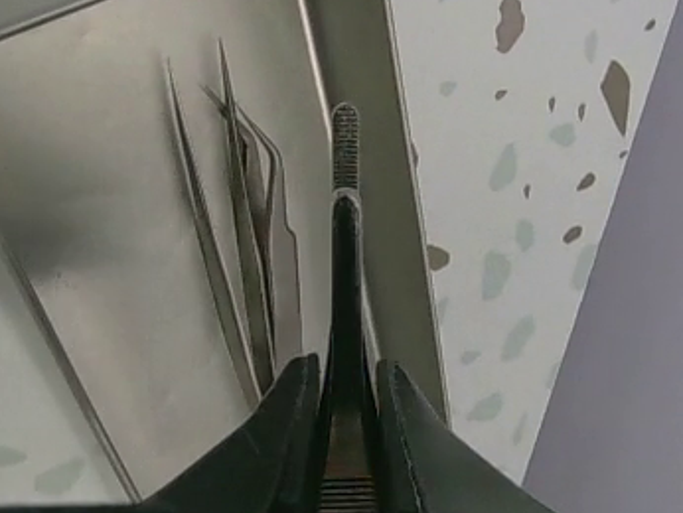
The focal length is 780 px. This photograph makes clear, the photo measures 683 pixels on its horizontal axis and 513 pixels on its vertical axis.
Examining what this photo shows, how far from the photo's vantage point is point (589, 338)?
341mm

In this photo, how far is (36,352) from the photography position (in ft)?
0.552

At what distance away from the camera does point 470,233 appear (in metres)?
0.249

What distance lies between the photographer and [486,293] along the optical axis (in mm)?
266

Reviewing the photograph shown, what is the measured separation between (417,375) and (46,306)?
11.0 cm

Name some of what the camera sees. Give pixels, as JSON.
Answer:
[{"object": "metal tray", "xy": [6, 44]}]

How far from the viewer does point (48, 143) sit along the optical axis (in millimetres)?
152

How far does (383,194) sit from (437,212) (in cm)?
4.6

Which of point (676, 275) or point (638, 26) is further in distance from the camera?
point (676, 275)

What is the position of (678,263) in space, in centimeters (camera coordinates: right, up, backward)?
(13.7, -0.3, -31.3)

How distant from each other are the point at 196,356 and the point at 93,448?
0.033 m

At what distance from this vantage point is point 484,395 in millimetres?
291

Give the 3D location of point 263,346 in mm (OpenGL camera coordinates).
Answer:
(-21, -24, -206)

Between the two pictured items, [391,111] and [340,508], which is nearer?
[340,508]

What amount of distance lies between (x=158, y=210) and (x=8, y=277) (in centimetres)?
3.4

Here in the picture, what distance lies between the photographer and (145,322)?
0.596ft

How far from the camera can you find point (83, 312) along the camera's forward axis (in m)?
0.170

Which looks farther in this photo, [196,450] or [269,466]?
[196,450]
